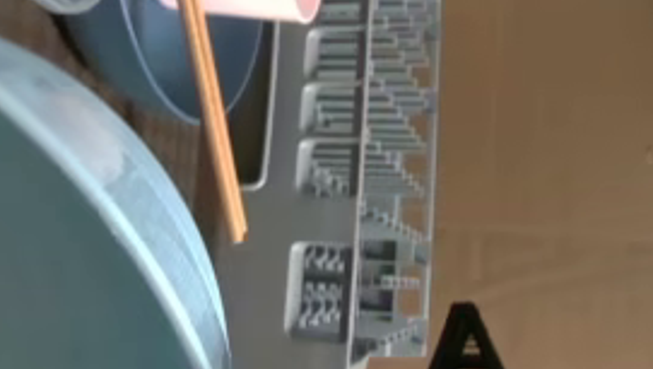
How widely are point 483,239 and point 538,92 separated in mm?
217

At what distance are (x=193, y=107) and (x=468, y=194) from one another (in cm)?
78.0

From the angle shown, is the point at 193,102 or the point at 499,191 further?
the point at 499,191

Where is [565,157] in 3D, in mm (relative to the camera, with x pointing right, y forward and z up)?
(317, 1112, 38)

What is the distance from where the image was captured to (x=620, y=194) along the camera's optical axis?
109.6 cm

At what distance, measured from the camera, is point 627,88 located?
110.5cm

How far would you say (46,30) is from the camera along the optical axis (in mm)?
329

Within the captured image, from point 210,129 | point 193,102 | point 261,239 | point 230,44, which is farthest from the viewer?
point 261,239

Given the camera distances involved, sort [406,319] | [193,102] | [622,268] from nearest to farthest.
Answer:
[193,102], [406,319], [622,268]

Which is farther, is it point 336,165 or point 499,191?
point 499,191

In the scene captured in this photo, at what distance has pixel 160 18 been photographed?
425 millimetres

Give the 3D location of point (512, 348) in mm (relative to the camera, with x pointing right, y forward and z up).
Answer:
(240, 1095, -215)

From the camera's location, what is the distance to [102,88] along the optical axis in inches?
14.71

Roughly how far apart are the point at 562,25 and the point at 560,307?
38.5cm

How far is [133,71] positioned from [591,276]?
896mm

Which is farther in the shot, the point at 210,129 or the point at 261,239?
the point at 261,239

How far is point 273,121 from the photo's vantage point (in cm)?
54.6

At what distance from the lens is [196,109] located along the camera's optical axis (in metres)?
0.39

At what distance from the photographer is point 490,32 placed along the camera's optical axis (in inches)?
44.94

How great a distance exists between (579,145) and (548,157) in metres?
0.04

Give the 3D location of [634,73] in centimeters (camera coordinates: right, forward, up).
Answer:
(40.9, 110.6, 15.1)

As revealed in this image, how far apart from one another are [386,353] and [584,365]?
285 mm

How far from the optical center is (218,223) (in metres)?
0.53
